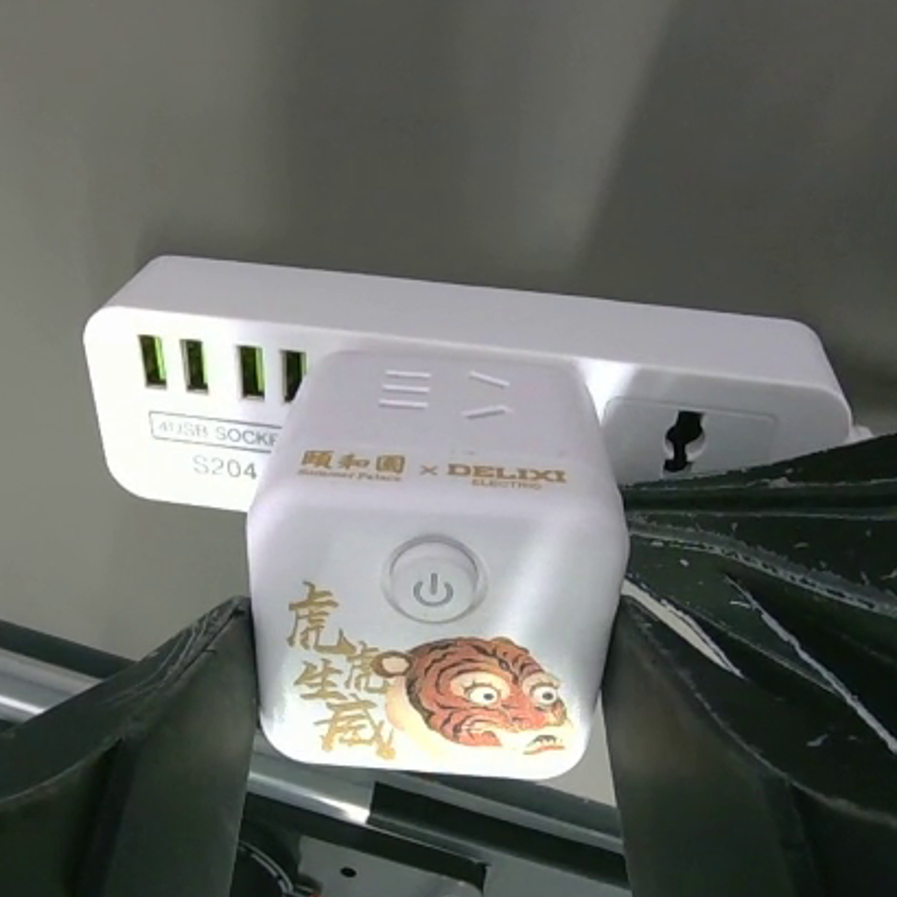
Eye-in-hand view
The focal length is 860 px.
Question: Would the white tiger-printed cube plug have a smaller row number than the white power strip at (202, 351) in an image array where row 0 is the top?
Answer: No

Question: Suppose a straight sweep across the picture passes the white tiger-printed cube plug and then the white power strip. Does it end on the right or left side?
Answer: Left

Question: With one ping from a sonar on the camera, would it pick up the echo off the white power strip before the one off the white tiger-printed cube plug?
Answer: No

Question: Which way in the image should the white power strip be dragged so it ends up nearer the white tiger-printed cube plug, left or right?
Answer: Right

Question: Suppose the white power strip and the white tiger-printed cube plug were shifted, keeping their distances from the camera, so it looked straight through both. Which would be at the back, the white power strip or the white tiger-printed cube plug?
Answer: The white power strip

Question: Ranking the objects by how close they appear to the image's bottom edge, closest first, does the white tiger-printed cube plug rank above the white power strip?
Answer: Yes

